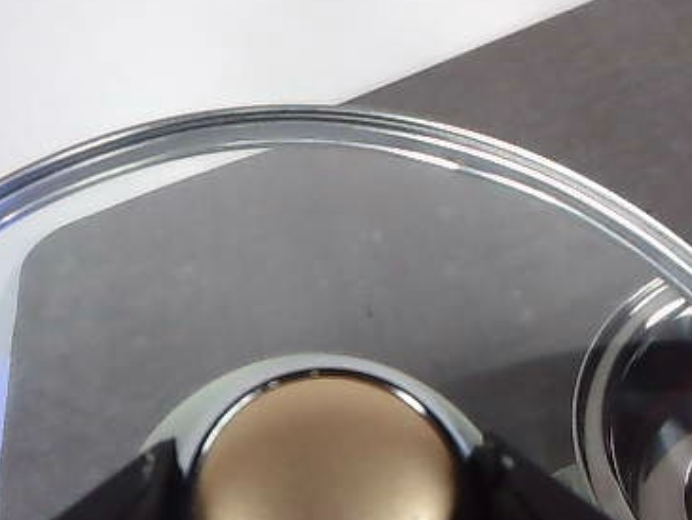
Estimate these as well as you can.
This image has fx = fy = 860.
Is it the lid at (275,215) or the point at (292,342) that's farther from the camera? The lid at (275,215)
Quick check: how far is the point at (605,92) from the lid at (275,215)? Approximately 12.9 inches
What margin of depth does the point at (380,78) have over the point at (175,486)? Approximately 30.7 inches
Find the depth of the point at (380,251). Approximately 29.9 inches
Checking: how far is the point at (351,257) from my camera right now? Approximately 30.2 inches
